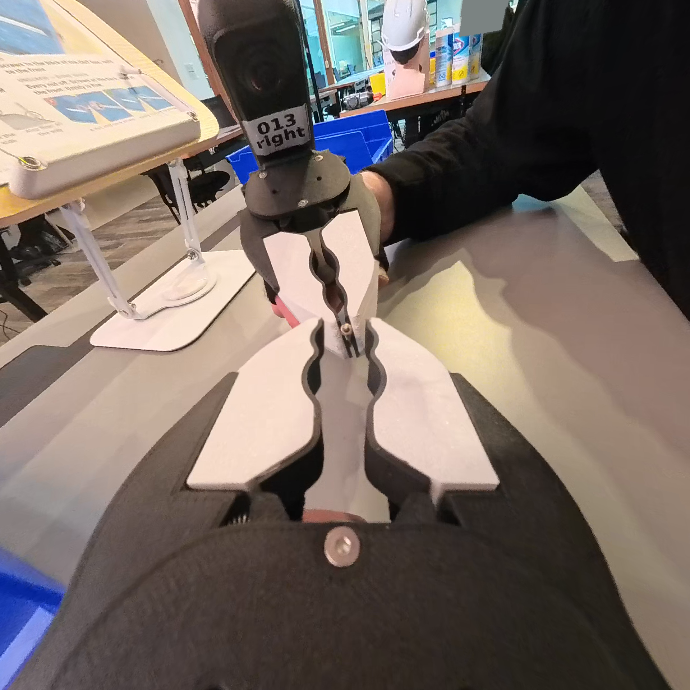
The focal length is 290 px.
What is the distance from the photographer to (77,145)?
0.776 ft

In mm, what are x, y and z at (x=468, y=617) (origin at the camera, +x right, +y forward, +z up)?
(18, 41, -39)

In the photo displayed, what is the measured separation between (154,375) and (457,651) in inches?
12.93

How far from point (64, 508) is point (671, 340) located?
447mm

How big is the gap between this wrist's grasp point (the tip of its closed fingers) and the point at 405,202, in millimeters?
244

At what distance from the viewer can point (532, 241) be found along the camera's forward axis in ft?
1.08

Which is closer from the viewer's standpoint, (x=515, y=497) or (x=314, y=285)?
(x=515, y=497)

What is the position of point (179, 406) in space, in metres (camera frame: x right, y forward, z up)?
(-0.146, 0.255, -0.054)

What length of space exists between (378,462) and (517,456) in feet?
0.11

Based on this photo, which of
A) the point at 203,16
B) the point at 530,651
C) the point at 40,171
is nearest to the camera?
the point at 530,651

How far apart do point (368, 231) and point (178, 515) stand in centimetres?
16.5

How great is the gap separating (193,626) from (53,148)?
1.101 ft

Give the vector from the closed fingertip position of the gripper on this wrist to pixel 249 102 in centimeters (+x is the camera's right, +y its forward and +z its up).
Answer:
(-5.1, 1.3, 12.0)

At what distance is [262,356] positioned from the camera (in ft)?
0.33

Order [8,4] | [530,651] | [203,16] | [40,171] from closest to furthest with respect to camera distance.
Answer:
[530,651], [203,16], [40,171], [8,4]

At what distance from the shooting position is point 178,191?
1.246 ft

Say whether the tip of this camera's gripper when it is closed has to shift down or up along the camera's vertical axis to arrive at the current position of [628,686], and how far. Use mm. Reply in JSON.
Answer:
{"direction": "down", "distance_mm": 54}

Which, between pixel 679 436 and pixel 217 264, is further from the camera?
pixel 217 264

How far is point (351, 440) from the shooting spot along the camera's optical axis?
0.656 feet

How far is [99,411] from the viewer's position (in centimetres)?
27.1

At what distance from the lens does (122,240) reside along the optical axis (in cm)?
348.3

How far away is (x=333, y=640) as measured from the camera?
40 mm

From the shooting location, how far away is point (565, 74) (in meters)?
0.26

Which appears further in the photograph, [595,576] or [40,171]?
[40,171]

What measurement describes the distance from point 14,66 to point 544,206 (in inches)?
22.76

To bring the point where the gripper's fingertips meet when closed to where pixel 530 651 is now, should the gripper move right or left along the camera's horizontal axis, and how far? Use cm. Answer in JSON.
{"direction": "right", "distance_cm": 2.5}

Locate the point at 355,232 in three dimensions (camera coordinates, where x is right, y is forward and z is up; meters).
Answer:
(0.006, 0.177, 0.069)
